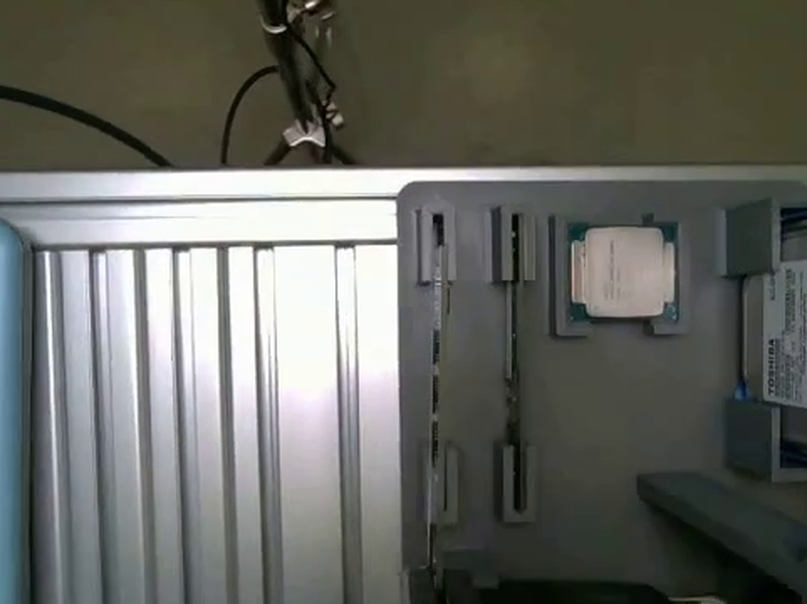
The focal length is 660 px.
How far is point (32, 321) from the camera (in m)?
0.317
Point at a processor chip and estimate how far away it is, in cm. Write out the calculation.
Pixel: (623, 275)
Endpoints: (571, 271), (675, 271)
Size in pixels = 675 − 571 = 104 px
Actual size ≈ 5.0 cm
Depth = focal length × actual size / size in pixels = 660 × 5.0 / 104 = 31.7 cm
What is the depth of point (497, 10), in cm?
118.3
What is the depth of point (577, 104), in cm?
119.5
